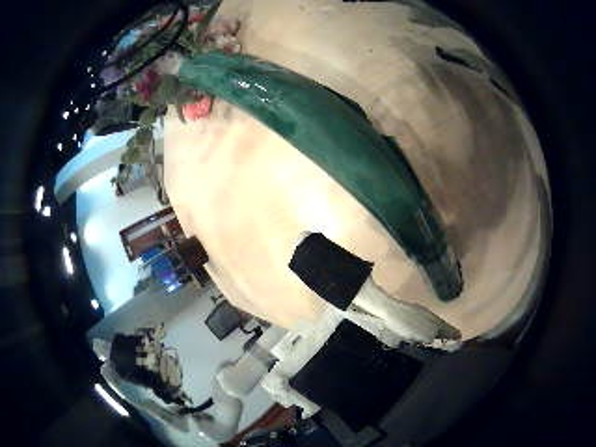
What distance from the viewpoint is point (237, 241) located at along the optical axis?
9.80 inches

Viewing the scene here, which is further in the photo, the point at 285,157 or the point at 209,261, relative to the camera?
the point at 209,261

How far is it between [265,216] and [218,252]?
26.8cm

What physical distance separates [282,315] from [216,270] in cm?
32.3

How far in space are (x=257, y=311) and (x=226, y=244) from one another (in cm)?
27.5

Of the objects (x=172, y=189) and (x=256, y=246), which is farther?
(x=172, y=189)

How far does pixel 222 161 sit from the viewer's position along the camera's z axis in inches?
7.03

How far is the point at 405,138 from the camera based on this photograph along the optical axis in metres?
0.065

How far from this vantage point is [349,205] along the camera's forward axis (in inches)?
4.24

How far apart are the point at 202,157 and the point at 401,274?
1.069 ft

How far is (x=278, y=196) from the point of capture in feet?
0.481

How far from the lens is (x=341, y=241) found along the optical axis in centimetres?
12.4

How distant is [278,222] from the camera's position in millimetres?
163

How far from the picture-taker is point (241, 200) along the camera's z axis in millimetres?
188

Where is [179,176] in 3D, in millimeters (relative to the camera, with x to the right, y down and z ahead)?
(-336, -130, 332)

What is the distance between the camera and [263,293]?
0.953ft

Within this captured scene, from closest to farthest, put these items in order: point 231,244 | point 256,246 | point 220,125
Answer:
1. point 220,125
2. point 256,246
3. point 231,244

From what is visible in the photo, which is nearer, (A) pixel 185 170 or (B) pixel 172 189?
(A) pixel 185 170

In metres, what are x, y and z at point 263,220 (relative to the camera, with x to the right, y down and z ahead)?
(-0.038, 0.001, 0.178)

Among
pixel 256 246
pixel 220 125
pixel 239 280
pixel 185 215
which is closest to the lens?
pixel 220 125

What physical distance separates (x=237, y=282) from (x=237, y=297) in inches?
6.29

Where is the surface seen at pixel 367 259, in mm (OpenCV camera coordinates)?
(68, 36, 116)

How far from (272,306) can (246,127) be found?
34.7 cm
